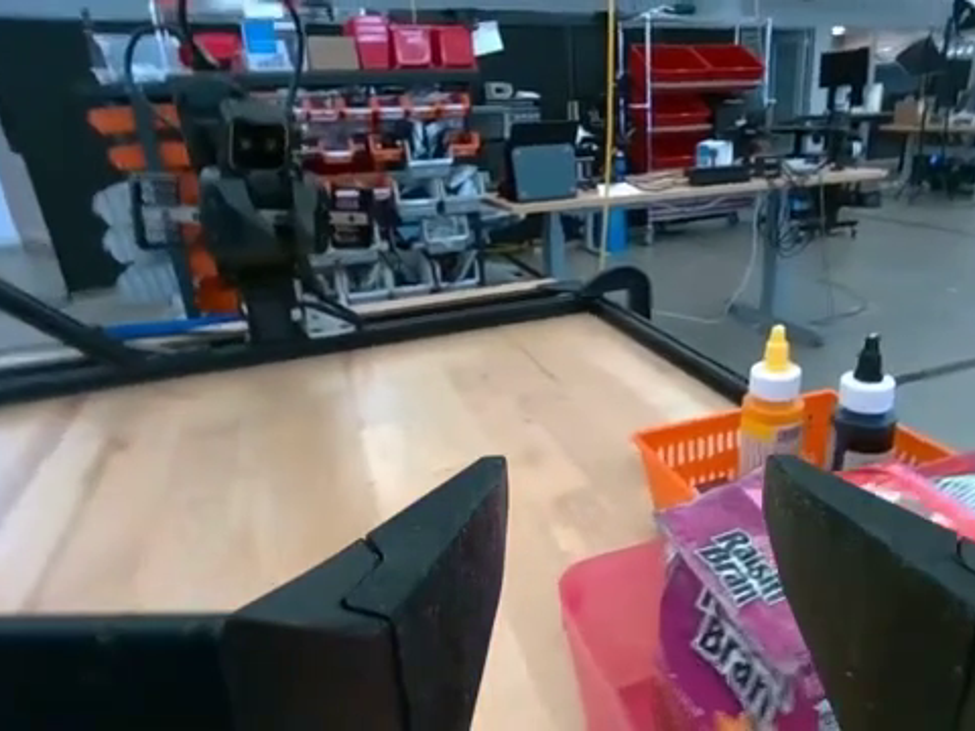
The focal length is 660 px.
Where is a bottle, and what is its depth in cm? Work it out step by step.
Position in the image: (772, 419)
Edge pixels: (744, 400), (801, 400)
Size in pixels = 801 - 744 = 57 px
True size ≈ 3.1 cm
Depth = focal length * true size / size in pixels = 660 * 3.1 / 57 = 35.9 cm
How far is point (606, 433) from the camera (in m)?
0.519
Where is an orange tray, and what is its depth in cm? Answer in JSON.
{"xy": [691, 447], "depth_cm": 40.6}
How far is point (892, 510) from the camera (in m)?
0.082
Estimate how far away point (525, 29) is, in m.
4.709
